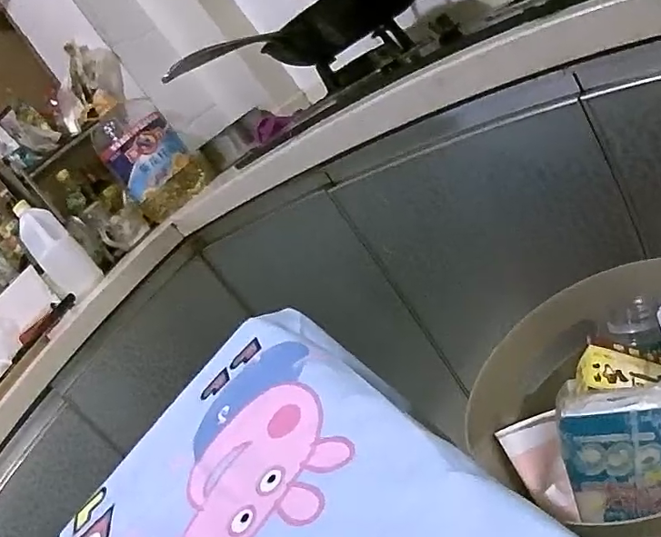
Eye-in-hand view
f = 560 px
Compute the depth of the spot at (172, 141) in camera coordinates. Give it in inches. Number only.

47.8

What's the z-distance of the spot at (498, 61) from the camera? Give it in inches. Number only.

19.6

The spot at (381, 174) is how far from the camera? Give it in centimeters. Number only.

69.9

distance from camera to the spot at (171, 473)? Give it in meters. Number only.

0.441

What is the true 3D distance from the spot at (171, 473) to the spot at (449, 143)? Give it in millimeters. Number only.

444

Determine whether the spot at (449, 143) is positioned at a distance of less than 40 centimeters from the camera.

No

